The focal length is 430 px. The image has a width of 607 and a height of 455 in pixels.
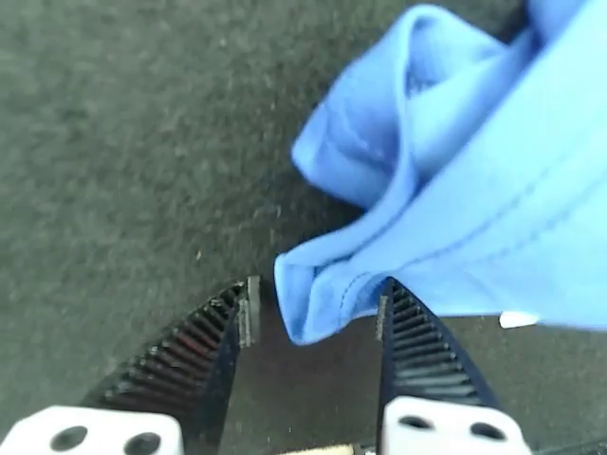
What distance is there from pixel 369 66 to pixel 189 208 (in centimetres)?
6.1

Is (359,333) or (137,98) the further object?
(359,333)

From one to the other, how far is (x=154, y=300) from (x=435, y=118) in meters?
0.100

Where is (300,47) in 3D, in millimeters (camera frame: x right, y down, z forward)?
(2, -40, 99)

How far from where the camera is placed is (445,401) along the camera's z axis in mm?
79

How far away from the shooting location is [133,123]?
105mm

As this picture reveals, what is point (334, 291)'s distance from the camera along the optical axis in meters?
0.118

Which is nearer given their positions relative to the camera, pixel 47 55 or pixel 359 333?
pixel 47 55

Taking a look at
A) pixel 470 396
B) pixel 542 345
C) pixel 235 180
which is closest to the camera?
pixel 470 396

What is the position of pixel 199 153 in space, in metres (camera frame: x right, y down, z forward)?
(-0.024, -0.018, 0.111)

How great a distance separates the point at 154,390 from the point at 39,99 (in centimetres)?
7.0

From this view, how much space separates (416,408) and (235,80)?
7.9 centimetres

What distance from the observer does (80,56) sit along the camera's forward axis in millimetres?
95

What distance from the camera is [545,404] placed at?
19.3 centimetres

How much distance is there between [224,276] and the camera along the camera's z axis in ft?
0.445

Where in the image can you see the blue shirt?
(455, 190)

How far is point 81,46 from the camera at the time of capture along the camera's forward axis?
0.094m

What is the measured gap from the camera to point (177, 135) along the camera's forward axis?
10.8 cm
